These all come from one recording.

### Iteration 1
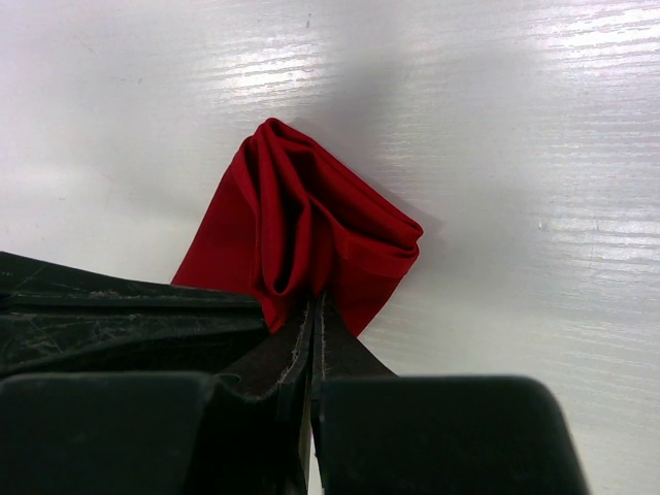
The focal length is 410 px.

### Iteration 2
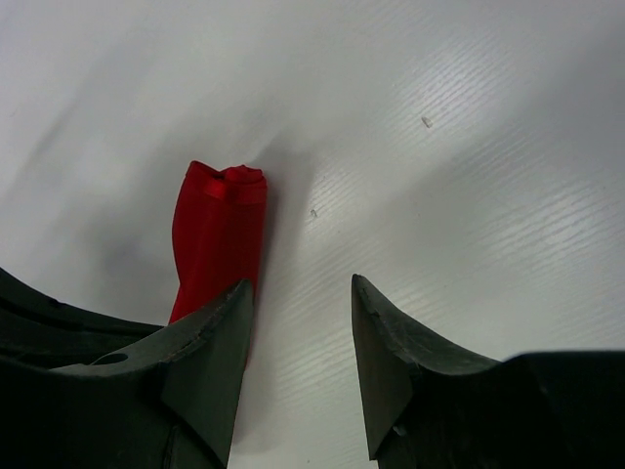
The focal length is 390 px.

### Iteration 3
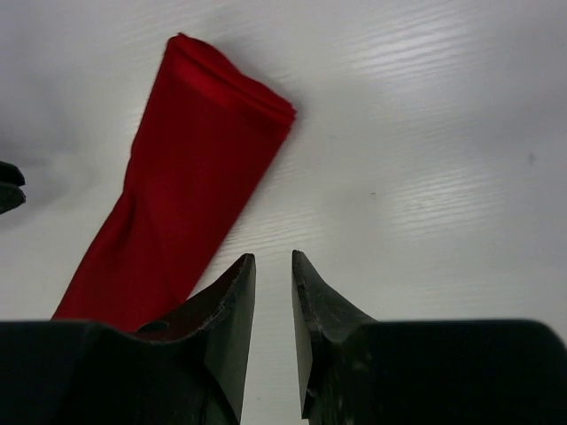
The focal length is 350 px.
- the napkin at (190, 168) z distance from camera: 0.217 m
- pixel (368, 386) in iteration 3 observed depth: 0.039 m
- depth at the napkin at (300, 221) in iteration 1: 0.144 m
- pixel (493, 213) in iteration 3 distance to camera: 0.215 m
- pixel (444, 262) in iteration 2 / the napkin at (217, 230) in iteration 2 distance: 0.141 m
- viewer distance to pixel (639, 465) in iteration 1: 0.162 m
